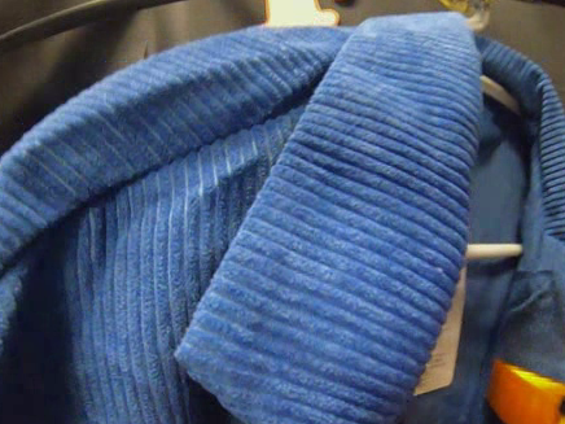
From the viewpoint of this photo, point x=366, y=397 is 8.1 cm away.
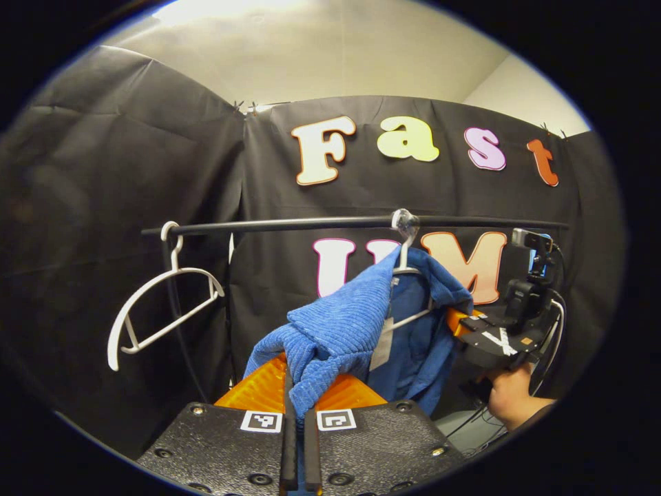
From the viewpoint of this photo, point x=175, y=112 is 42.6 cm away.
